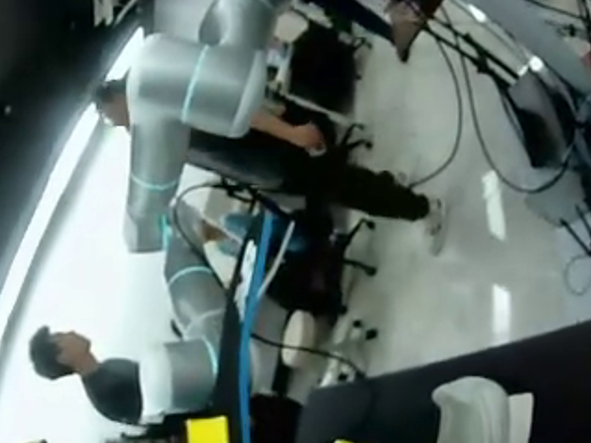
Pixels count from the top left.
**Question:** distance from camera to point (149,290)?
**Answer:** I'd say 3.13 m.

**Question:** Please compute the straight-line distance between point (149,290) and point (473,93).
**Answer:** 2.87 m or so.

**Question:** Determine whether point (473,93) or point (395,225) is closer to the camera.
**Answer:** Point (473,93), by the look of it.

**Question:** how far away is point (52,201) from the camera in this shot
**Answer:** Its depth is about 2.88 m.

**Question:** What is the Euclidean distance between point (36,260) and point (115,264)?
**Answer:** Estimated: 0.77 m.

